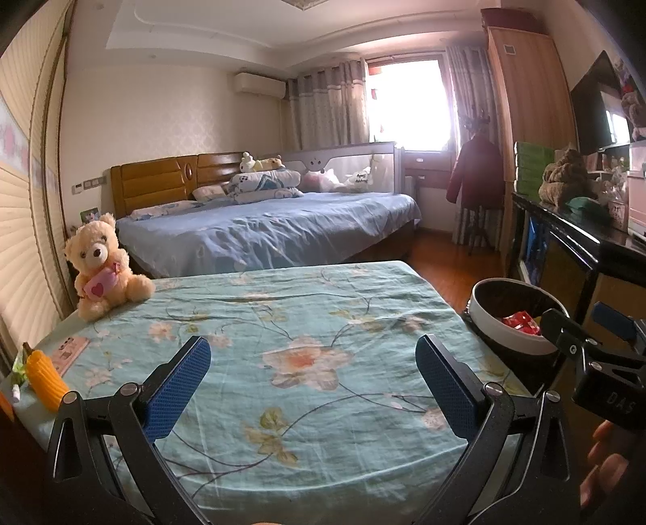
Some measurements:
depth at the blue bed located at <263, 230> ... 79.4 centimetres
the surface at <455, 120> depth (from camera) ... 196.2 centimetres
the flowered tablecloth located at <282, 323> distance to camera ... 37.7 centimetres
